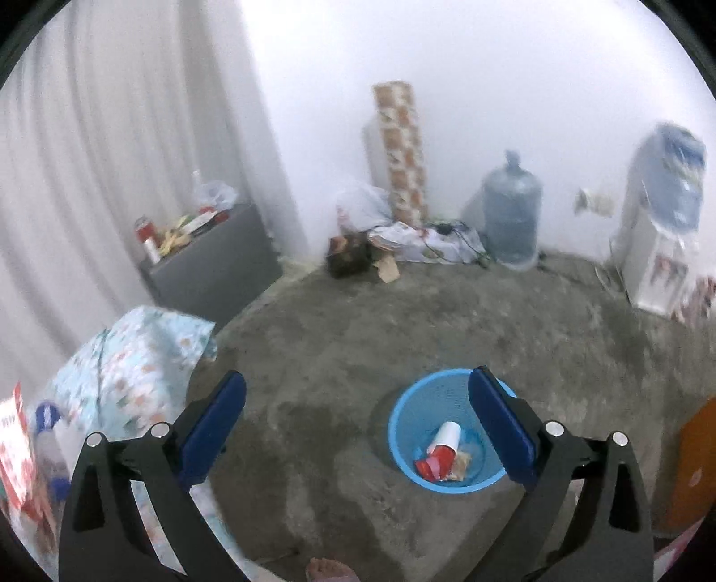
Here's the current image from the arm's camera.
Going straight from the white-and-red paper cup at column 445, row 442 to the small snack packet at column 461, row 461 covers 7.5 centimetres.
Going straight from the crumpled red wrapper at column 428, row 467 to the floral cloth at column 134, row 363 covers 58.4 centimetres.
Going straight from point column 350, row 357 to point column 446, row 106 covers 111.1 centimetres.
